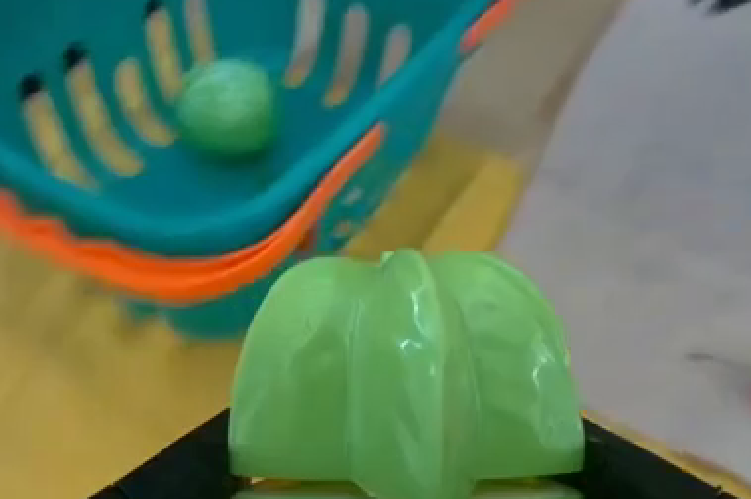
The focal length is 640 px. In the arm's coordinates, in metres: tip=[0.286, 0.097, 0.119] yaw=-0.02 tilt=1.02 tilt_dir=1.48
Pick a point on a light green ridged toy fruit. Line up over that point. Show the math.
Light green ridged toy fruit: pixel (405, 412)
Going straight down, the gripper lands at: (397, 440)
Offset right in the image: about -0.004 m
Offset up in the image: about -0.010 m (measured in the arm's xy plane; from this camera angle, the point appears above the landing spot)
Image right, in the arm's axes = (cos(yaw), sin(yaw)) = (cos(-0.02), sin(-0.02)) = (1.000, -0.020)
Image up, in the arm's axes = (-sin(yaw), cos(yaw)) = (0.020, 1.000)
Move = offset right * image right + offset up * image up = -0.004 * (1.000, -0.020) + (-0.010) * (0.020, 1.000) = (-0.004, -0.010) m
Goal = tip + move = (0.286, 0.097) + (-0.004, -0.010) = (0.282, 0.087) m
Distance to move = sqrt((-0.004)^2 + (-0.010)^2) = 0.011 m
Lined up to begin with (within 0.02 m)? 0.011 < 0.02, so yes
